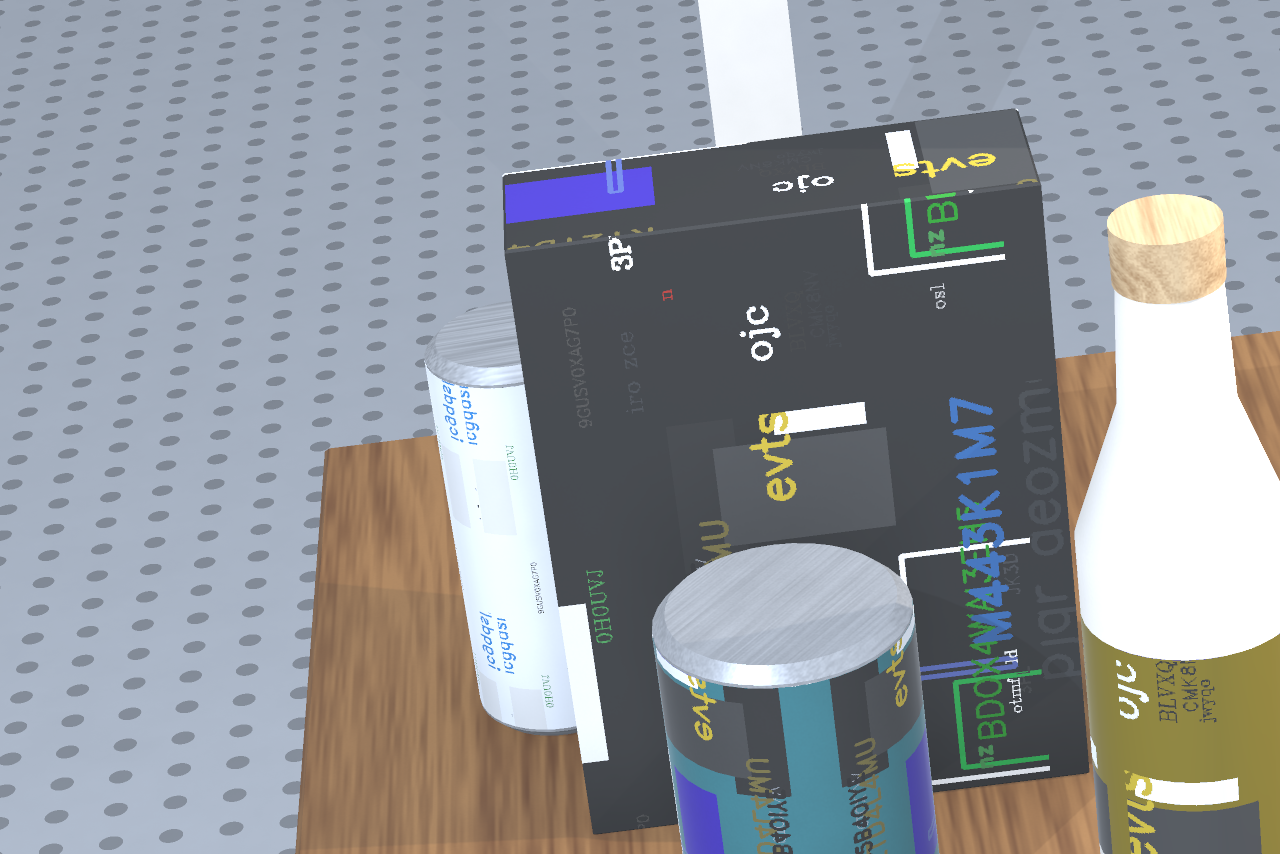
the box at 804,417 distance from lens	117.8 centimetres
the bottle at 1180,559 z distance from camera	106.4 centimetres
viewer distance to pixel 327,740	131.1 centimetres
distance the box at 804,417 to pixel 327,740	22.6 centimetres
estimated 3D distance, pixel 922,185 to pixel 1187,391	13.2 centimetres
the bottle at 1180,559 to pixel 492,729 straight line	31.3 centimetres
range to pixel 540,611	127.0 centimetres
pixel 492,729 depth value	130.5 centimetres
